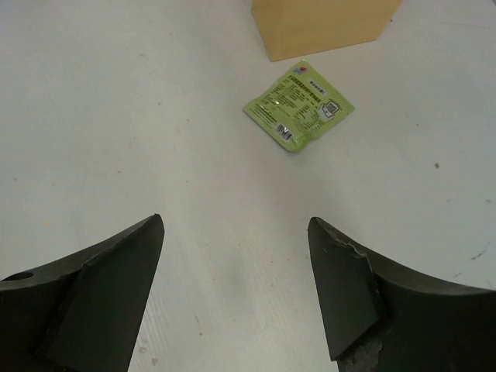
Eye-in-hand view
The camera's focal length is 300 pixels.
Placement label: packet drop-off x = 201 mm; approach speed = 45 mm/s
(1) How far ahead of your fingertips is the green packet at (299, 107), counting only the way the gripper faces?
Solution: 21.5cm.
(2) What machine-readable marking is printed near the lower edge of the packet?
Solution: A barcode
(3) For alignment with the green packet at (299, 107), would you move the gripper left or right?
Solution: Right.
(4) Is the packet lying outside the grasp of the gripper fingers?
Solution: Yes, it is.
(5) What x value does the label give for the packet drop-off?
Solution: 201 mm
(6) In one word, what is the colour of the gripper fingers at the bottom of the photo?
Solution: Black
